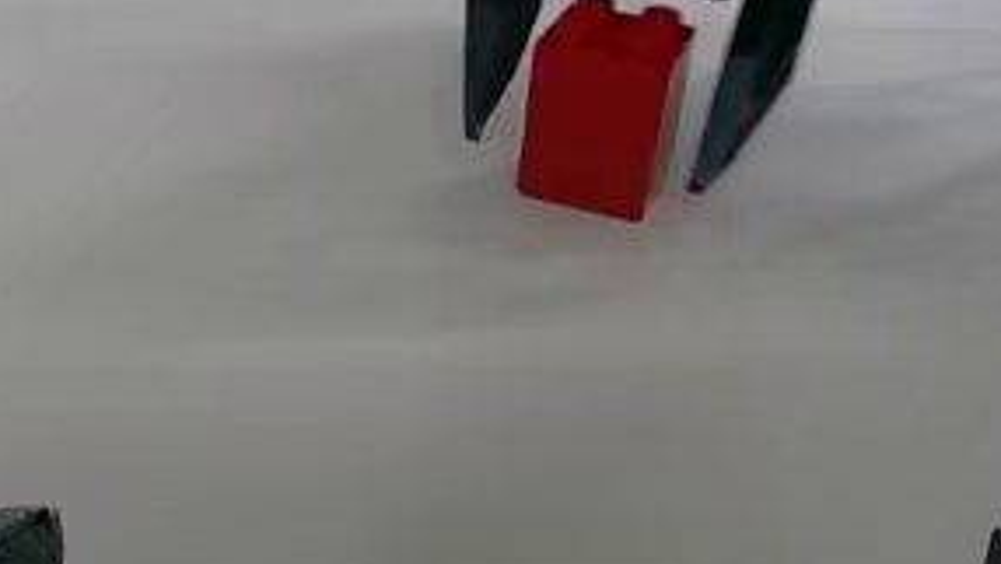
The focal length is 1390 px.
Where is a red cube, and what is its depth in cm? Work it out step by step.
Position in the image: (600, 110)
Opposite edges: (582, 213), (619, 10)
Span in pixels = √((619 - 582)² + (213 - 10)²) = 206 px
Real span ≈ 4.8 cm
Depth = focal length × real span / span in pixels = 1390 × 4.8 / 206 = 32.4 cm
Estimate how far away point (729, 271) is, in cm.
30.3
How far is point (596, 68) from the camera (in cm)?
30.6
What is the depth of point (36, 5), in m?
0.407
